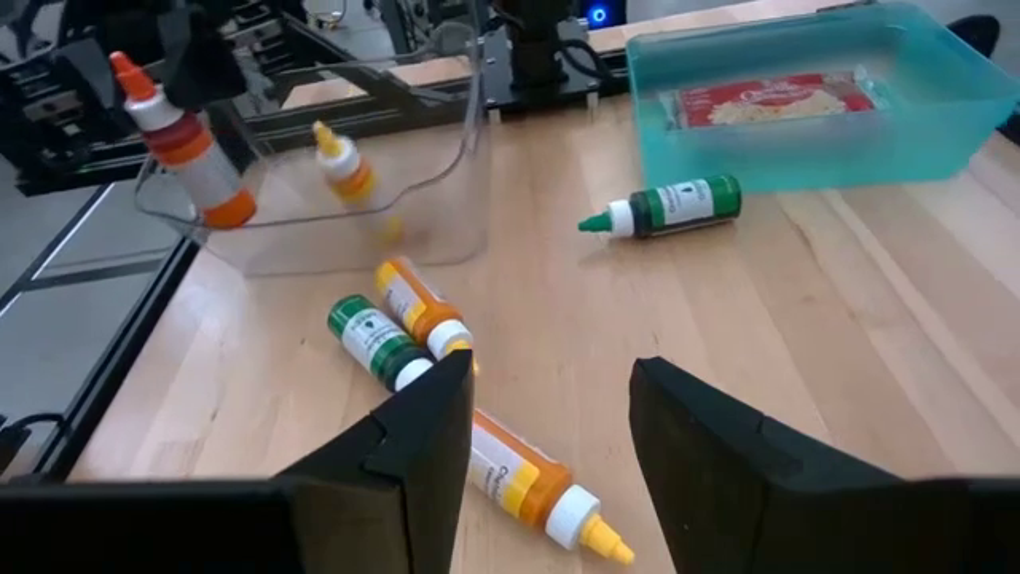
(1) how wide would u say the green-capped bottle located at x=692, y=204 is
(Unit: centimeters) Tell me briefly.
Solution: The width of the green-capped bottle located at x=692, y=204 is 3 cm.
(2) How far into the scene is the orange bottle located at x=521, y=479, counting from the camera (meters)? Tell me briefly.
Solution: The camera is separated from the orange bottle located at x=521, y=479 by 0.25 m.
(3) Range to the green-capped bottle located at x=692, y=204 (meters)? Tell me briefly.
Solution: Along the camera's viewing axis, the green-capped bottle located at x=692, y=204 is 0.38 m out.
